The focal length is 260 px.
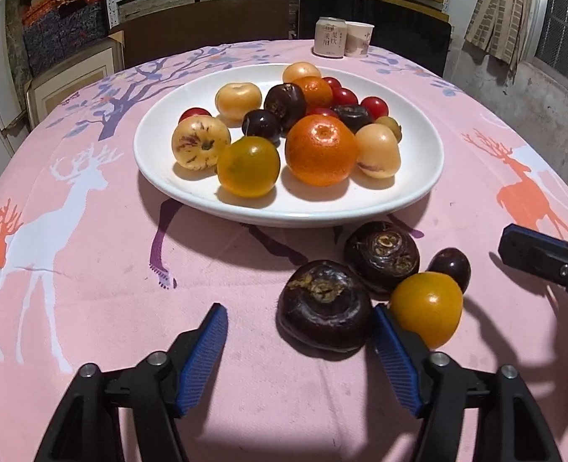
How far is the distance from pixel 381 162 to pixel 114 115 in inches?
13.45

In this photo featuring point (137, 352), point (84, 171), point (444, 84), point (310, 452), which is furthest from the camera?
point (444, 84)

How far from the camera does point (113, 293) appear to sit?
0.13m

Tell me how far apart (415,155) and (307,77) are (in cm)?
12.3

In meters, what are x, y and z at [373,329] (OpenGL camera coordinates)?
(0.041, -0.045, -0.107)

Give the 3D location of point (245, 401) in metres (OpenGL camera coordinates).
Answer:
(-0.019, -0.076, -0.097)

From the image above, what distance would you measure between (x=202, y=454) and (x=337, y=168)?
170 mm

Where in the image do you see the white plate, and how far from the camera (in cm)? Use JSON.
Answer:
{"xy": [411, 169], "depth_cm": 18.1}

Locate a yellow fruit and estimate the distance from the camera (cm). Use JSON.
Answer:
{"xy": [426, 309], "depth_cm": 9.1}

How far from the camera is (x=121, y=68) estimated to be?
0.87 m

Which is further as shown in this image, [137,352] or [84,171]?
[84,171]

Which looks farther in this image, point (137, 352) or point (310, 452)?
point (137, 352)

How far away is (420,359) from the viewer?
0.230 feet

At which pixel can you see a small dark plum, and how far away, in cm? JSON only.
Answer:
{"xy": [449, 268], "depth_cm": 11.5}

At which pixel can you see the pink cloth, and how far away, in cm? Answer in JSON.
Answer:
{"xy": [105, 303], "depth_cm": 12.1}

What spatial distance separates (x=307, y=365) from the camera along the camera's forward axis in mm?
109

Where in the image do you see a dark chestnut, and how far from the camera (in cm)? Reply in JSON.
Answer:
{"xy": [325, 305], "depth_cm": 10.7}

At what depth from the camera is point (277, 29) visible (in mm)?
1018

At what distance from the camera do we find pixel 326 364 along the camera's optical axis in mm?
109

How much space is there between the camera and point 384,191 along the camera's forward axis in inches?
6.75

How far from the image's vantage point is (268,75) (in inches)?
10.74

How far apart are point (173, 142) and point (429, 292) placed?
0.567ft
